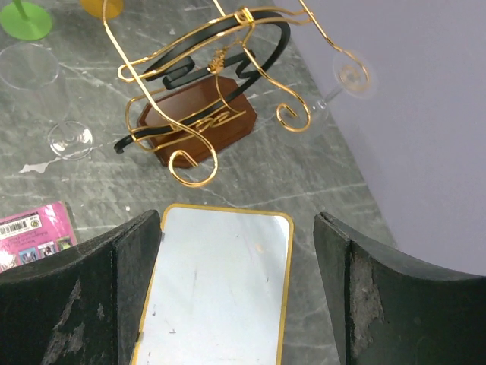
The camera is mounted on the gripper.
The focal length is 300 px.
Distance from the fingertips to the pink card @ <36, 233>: 428mm.
